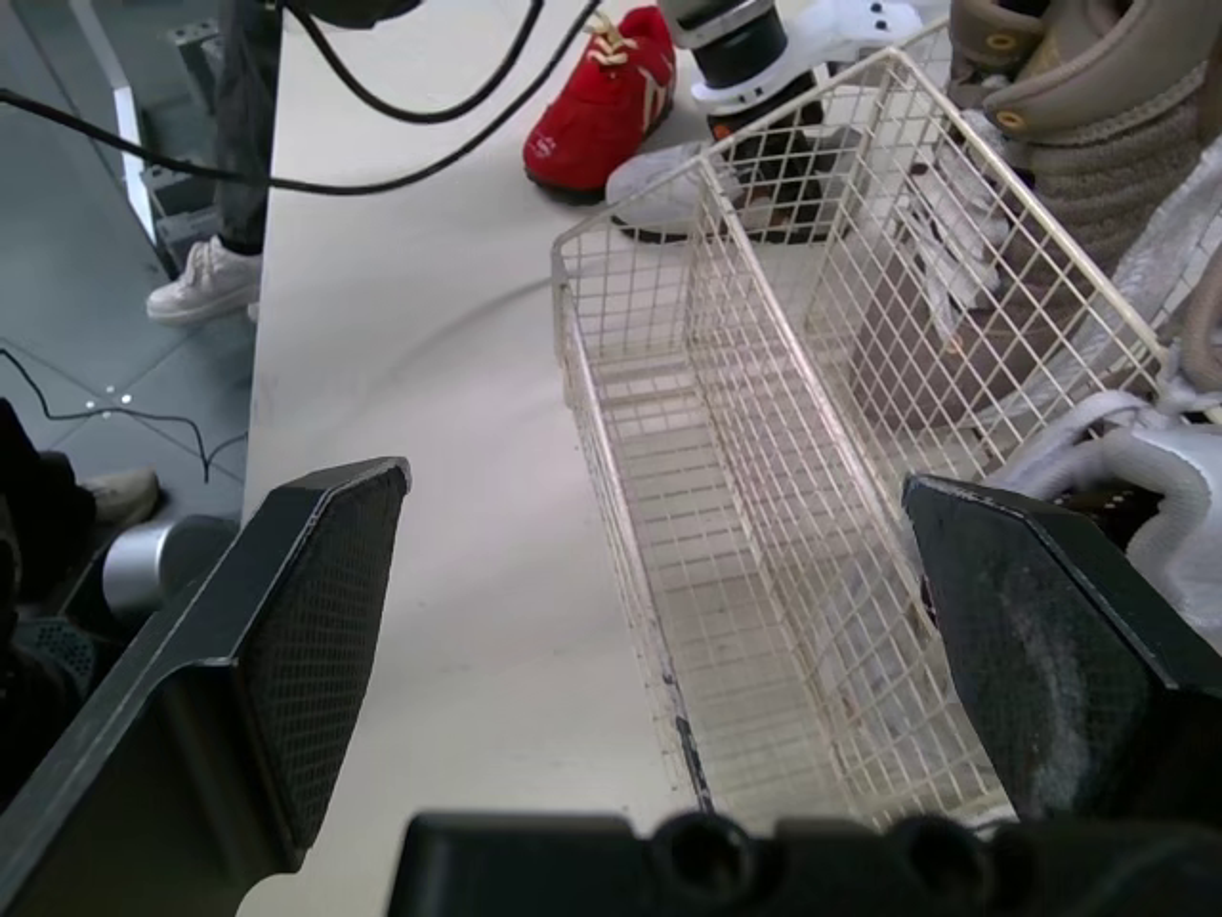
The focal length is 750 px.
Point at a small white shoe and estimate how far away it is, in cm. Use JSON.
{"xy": [218, 281], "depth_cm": 115.4}
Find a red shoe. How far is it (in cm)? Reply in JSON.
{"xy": [617, 96], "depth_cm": 48.6}
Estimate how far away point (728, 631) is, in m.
0.329
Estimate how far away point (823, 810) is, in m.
0.285
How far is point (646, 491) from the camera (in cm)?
37.1
